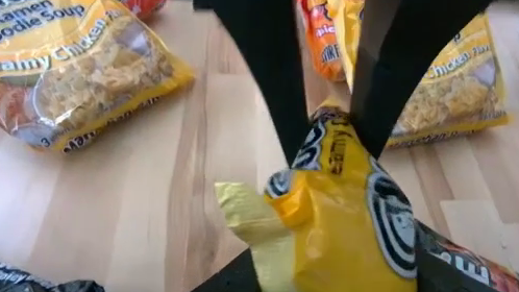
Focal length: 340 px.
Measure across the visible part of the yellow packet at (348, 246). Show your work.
Physical size ≈ 4.0 cm
Endpoints: (260, 281), (415, 220)
Apparent size = sqrt((415 - 260)^2 + (281 - 220)^2) = 167 px
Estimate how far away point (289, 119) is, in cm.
10.3
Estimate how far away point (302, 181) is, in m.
0.079
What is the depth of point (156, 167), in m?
0.233
